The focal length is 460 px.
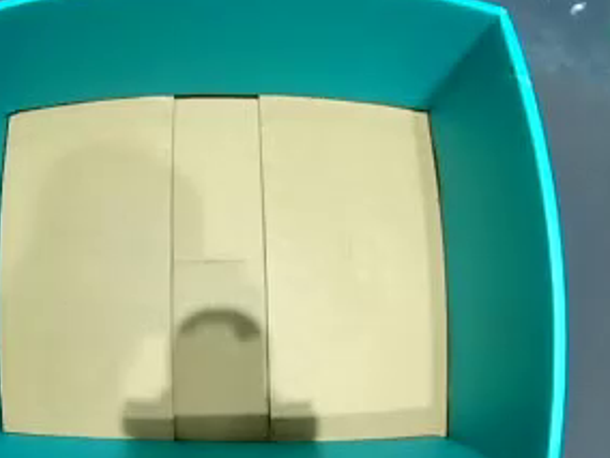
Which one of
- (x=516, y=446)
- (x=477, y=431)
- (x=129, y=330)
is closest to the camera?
(x=516, y=446)

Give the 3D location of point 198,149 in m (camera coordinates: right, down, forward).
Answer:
(-0.079, -0.063, 0.340)

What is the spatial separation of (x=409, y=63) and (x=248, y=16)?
0.12 metres

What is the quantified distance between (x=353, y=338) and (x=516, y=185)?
0.533 ft

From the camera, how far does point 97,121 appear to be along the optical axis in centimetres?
33.2

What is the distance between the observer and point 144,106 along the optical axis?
34.0 centimetres

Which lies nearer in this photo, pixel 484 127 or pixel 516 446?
pixel 516 446

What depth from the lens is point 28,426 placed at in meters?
0.28

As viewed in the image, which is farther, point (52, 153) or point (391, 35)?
point (52, 153)

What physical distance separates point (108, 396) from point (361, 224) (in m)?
0.23

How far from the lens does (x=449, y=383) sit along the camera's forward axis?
1.094 feet

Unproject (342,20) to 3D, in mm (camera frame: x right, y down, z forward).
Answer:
(27, -136, 273)

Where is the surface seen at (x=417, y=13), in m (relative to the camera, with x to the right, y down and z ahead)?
(0.074, -0.141, 0.264)

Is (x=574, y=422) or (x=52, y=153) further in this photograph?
(x=574, y=422)

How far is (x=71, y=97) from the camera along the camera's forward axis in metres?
0.32

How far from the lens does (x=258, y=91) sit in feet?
1.15

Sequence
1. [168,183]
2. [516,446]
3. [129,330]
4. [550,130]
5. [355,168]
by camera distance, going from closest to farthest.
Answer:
[516,446] → [129,330] → [168,183] → [355,168] → [550,130]

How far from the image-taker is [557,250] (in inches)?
8.89

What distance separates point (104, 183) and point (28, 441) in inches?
8.00

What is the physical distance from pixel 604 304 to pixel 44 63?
1.729ft

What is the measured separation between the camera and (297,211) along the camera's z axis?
13.50 inches

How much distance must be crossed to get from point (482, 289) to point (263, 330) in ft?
0.52

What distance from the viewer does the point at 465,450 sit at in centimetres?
28.3
